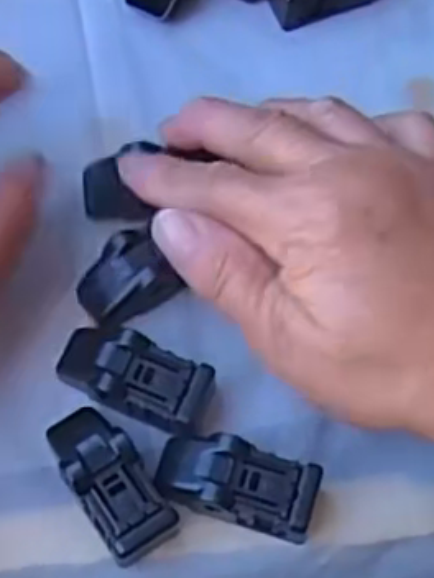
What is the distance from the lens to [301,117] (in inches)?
12.87

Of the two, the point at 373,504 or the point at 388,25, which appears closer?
the point at 373,504

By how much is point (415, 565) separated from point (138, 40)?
21.5 centimetres

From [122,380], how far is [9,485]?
0.05 m

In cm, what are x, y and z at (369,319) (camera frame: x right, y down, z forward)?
(4.1, 0.8, 27.5)

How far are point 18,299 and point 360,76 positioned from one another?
15.2cm

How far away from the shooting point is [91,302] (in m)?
0.33

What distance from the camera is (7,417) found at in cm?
31.6

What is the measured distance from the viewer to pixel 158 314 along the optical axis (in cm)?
33.5

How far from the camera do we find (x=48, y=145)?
358 mm

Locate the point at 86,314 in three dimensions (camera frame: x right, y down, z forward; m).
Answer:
(-0.044, 0.009, 0.332)

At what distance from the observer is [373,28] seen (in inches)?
15.30

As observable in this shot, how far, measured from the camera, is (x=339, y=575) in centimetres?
30.7

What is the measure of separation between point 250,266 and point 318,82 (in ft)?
0.36

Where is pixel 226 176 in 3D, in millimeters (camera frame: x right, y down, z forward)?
(3, -34, 308)

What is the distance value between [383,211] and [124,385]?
0.10 metres

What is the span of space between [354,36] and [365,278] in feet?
0.48

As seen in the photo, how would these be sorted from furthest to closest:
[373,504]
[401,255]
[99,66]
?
[99,66], [373,504], [401,255]

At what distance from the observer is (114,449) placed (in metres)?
0.30

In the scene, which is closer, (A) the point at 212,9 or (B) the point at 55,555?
(B) the point at 55,555

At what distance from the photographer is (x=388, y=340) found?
0.28m

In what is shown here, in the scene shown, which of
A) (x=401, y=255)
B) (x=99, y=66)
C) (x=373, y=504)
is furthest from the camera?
(x=99, y=66)
